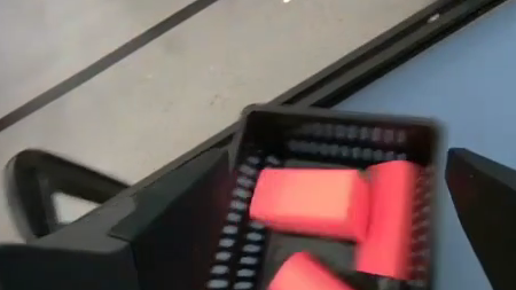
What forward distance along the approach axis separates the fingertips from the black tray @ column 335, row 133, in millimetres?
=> About 94 millimetres.
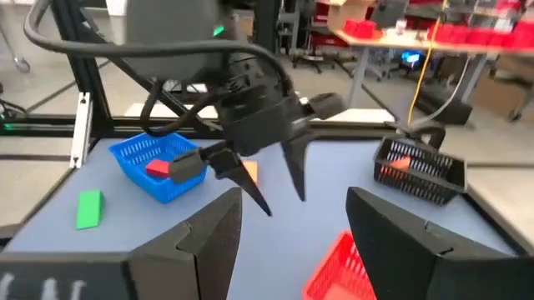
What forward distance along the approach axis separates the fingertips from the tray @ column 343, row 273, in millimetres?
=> About 176 millimetres.
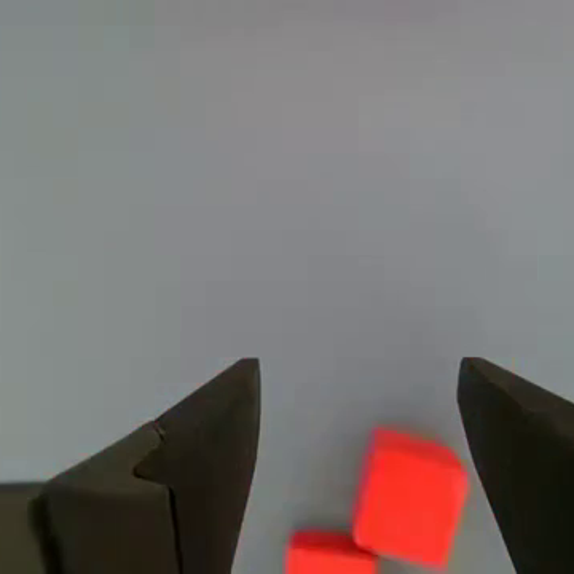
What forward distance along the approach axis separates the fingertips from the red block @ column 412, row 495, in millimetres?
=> About 28 millimetres.
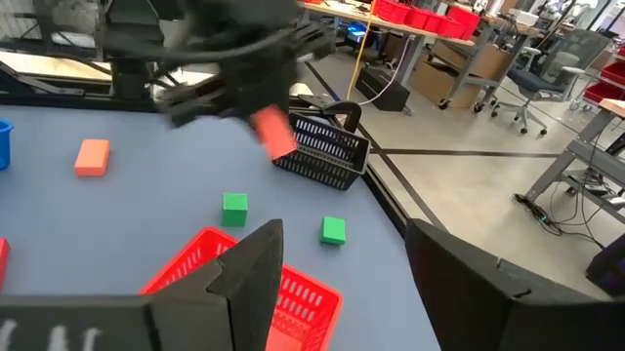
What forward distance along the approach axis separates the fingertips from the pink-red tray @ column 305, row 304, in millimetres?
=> About 149 millimetres.
